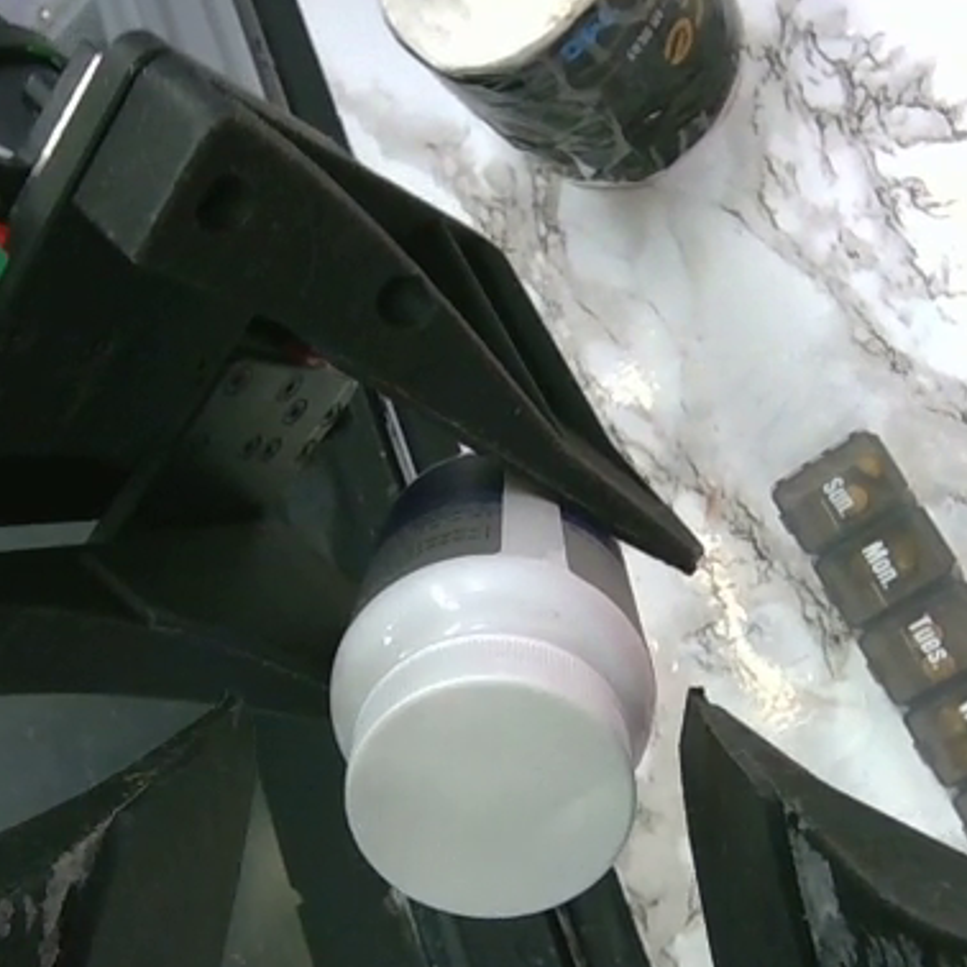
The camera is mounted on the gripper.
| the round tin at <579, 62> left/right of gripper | right |
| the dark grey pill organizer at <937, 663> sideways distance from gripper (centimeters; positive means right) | 14 |
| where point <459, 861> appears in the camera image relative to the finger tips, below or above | below |
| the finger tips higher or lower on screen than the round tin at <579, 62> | lower |
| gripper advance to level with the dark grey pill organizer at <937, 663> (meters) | 0.10 |
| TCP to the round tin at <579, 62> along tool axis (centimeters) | 26 |
